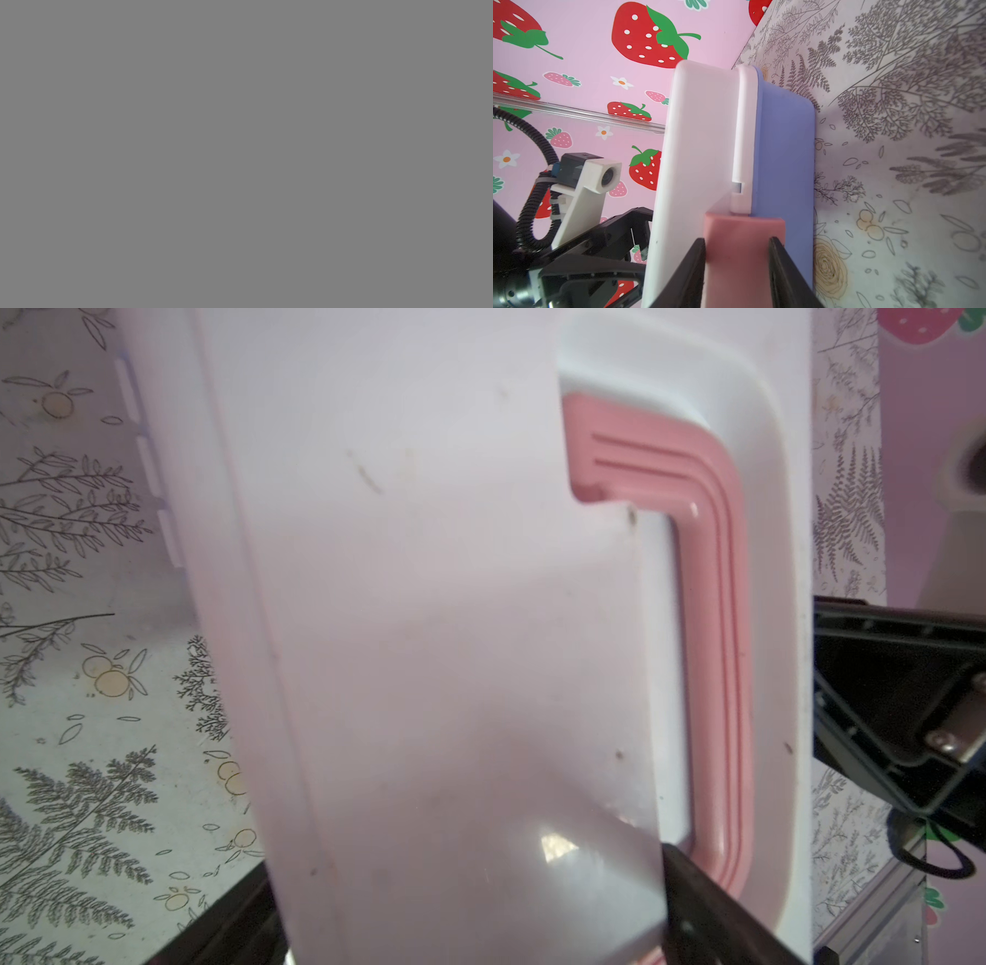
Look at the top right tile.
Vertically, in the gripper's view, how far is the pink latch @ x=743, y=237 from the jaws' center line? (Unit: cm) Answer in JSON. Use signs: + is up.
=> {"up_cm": 0.7}
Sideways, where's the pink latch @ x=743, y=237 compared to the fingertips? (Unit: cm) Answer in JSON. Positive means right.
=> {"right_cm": 0.4}
